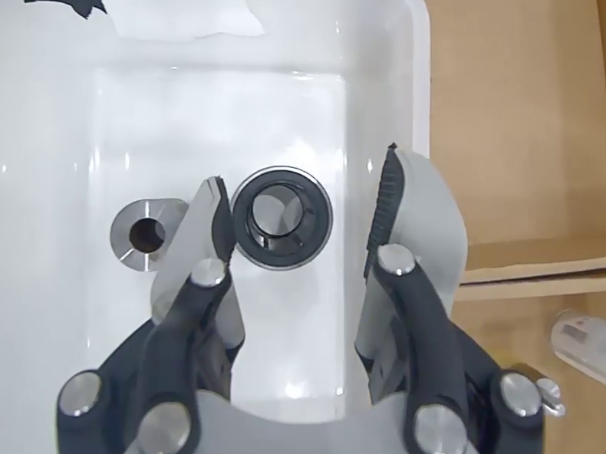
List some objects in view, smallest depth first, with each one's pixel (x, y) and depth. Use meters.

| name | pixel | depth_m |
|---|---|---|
| small metal part | [522, 396] | 0.067 |
| small metal part | [80, 393] | 0.068 |
| small metal part | [396, 259] | 0.090 |
| black ring | [313, 230] | 0.184 |
| small metal part | [282, 215] | 0.187 |
| small metal part | [142, 231] | 0.196 |

